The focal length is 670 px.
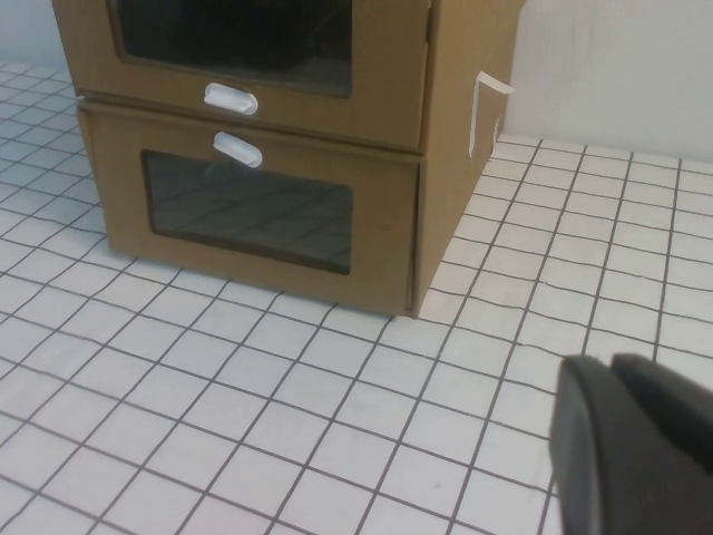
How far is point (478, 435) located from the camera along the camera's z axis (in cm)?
43.8

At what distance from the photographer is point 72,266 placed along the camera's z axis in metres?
0.601

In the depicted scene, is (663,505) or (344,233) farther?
(344,233)

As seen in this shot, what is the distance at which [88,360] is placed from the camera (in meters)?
0.505

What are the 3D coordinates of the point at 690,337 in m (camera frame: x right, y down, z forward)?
(0.255, 0.047, 0.505)

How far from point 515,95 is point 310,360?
0.428 metres

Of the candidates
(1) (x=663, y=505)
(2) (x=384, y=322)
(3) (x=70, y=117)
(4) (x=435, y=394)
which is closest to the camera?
(1) (x=663, y=505)

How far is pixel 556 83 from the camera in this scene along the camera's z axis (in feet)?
2.399

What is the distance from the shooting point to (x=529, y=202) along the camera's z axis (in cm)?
66.1

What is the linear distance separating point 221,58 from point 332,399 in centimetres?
24.4

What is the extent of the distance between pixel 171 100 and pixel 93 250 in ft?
0.650

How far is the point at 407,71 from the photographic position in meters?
0.407

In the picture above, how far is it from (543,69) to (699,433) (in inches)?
27.80

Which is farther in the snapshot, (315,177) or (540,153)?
(540,153)

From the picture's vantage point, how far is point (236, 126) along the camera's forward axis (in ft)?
1.576

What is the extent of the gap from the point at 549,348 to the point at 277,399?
0.203 metres

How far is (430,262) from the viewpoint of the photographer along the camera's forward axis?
0.535 metres

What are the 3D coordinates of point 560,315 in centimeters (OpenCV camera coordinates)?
(16.7, 3.2, 52.8)

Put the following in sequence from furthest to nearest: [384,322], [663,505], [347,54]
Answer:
[384,322]
[347,54]
[663,505]

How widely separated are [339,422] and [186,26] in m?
0.283

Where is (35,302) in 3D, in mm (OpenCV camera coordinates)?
(-259, 23, 562)

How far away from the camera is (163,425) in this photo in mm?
453
